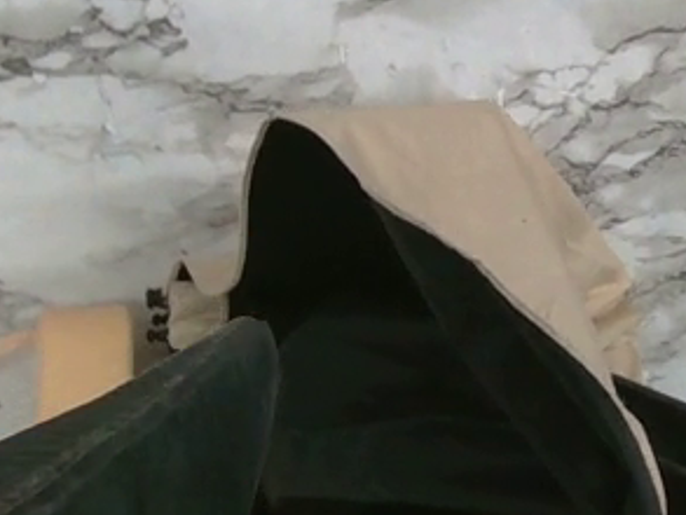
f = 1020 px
[INFO] pixel 202,293 depth from viewpoint: 307 millimetres.
[INFO] pixel 143,488 depth (from camera): 109 millimetres.
[INFO] pixel 385,272–pixel 357,471 distance: 47 millimetres.
[INFO] nearest pick (pixel 534,331, pixel 357,471): Pixel 534,331.
[INFO] greater camera distance (pixel 8,261, pixel 385,272): Pixel 8,261.
[INFO] pixel 534,331–pixel 143,488 distance: 113 millimetres.
[INFO] pixel 22,387 range from camera: 326 millimetres.
